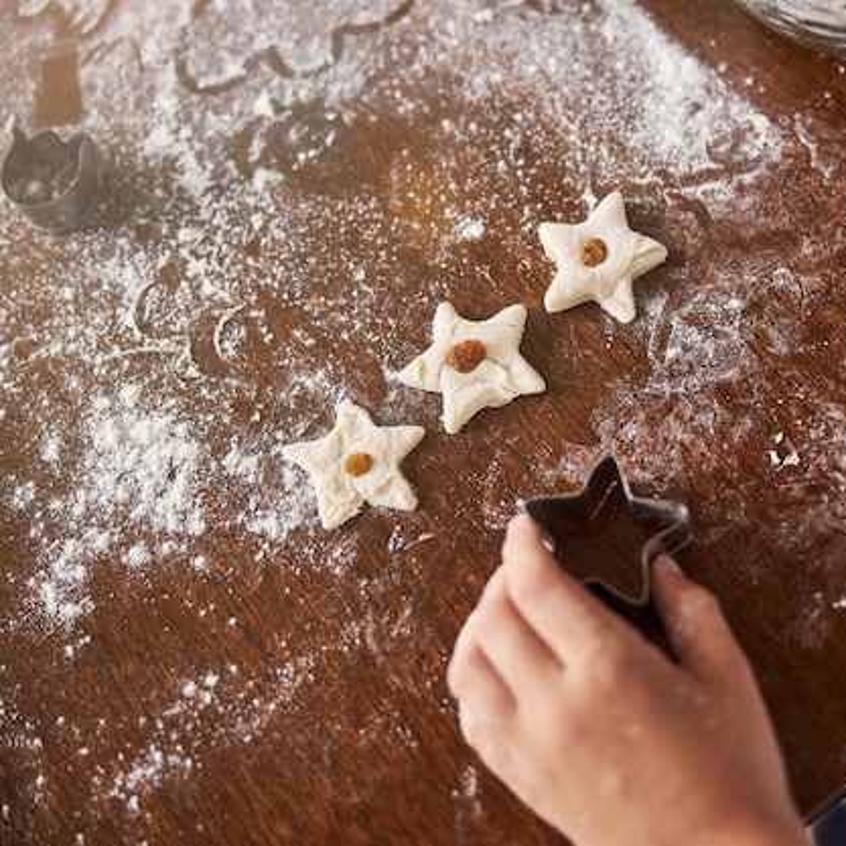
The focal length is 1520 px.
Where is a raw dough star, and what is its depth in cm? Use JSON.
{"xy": [358, 465], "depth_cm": 57.5}
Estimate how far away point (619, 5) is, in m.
0.676
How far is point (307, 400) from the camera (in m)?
0.597
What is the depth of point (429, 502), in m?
0.572
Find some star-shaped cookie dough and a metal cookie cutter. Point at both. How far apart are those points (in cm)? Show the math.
Star-shaped cookie dough: pixel (473, 364), depth ≈ 58.8 cm
Metal cookie cutter: pixel (613, 538), depth ≈ 55.8 cm
Difference in the image plane ≈ 8.5 cm
Depth difference = 58.8 - 55.8 = 3.0 cm
Total distance = sqrt(difference in the image plane^2 + depth difference^2) = sqrt(8.5^2 + 3.0^2) = 9.0 cm
